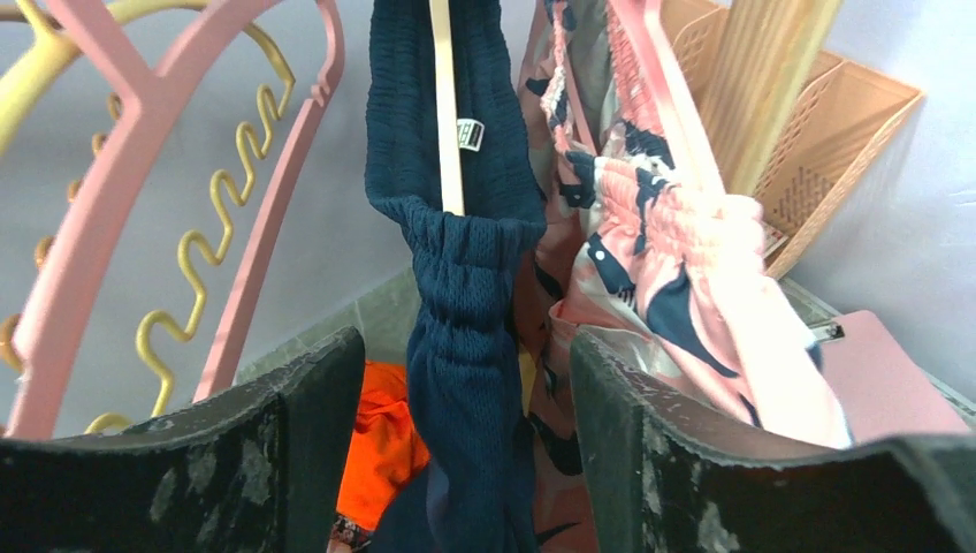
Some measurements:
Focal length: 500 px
Prompt: With pixel x increasing to the right, is the image centre's x minus the pink shorts at pixel (679, 254)'s x-coordinate negative or positive?
Response: negative

Prompt: If the photo were rotated a quarter turn clockwise, would the pink shorts at pixel (679, 254) end up nearer the bottom or top?
Response: bottom

